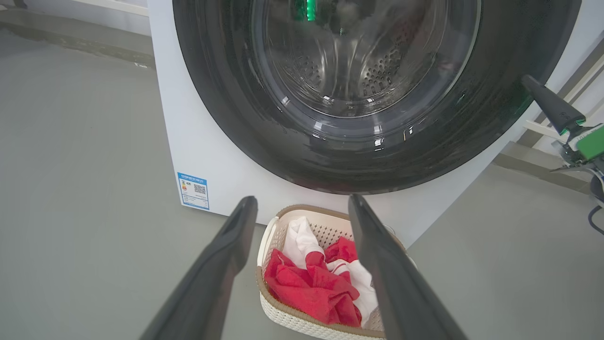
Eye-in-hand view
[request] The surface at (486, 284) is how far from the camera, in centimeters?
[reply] About 59.7 cm.
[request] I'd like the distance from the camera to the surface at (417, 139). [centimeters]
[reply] About 35.5 cm.
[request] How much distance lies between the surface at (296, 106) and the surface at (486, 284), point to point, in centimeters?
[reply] About 68.9 cm.
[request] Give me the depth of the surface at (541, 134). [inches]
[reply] About 49.7 in.
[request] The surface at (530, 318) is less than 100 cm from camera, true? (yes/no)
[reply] Yes.
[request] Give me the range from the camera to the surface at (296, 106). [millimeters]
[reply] About 386 mm.
